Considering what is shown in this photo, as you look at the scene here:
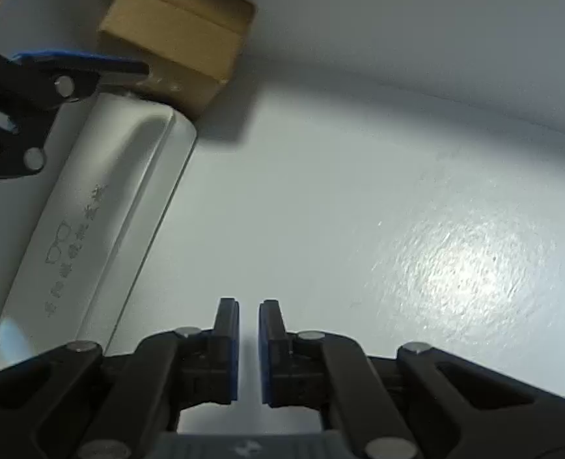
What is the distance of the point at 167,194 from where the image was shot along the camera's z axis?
0.229 meters

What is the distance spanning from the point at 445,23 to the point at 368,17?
0.032 meters

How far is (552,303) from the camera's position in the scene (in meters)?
0.179

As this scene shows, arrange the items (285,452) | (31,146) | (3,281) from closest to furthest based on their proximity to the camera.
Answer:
1. (285,452)
2. (31,146)
3. (3,281)

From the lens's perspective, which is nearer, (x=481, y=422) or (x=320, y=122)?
(x=481, y=422)

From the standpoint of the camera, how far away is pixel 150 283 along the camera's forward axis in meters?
0.221

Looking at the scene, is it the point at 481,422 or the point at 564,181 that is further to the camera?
the point at 564,181

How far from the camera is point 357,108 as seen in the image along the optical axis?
224 millimetres

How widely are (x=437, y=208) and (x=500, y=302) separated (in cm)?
4.9

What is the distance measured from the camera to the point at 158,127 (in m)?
0.214

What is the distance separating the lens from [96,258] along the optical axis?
0.204m

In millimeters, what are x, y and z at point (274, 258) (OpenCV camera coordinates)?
(-4, 13, 213)

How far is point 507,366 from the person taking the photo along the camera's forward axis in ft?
0.584

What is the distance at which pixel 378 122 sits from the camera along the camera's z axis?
0.220 metres

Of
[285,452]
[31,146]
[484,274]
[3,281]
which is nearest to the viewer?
[285,452]

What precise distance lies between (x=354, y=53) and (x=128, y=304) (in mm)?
156

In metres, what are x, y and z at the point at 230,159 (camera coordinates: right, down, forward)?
(-0.025, -0.034, 0.232)

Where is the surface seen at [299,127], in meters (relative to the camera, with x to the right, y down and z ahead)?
(0.008, -0.048, 0.229)

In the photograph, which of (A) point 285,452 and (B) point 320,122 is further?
(B) point 320,122

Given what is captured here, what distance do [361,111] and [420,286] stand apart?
8.6cm

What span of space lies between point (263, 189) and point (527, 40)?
0.132 meters

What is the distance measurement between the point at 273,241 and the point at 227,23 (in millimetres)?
98

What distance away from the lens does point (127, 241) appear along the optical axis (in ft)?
0.686
